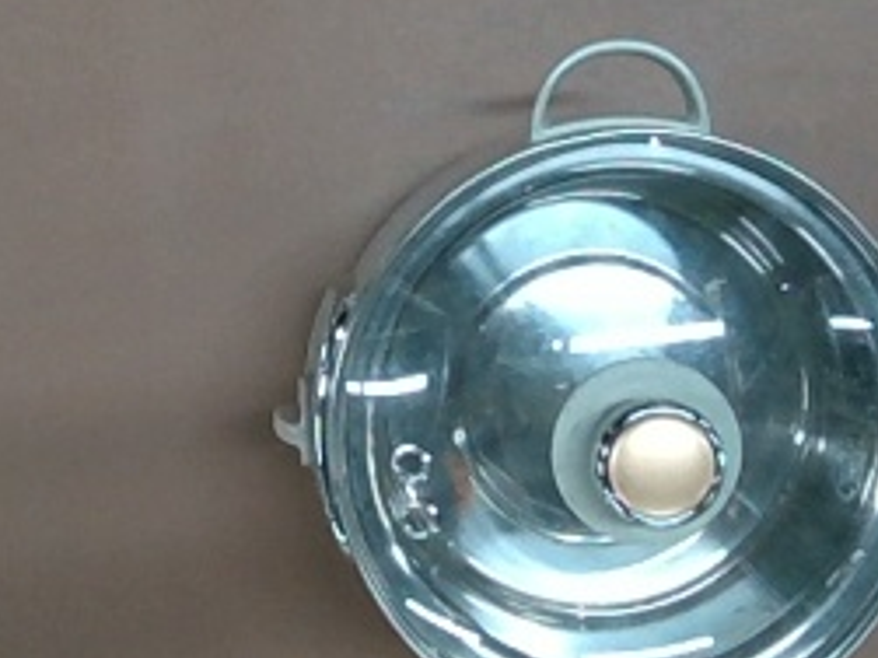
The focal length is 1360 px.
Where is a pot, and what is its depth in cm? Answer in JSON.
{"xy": [617, 432], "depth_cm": 47.2}
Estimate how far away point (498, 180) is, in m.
0.524
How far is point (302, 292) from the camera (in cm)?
65.6
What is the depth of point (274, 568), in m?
0.661
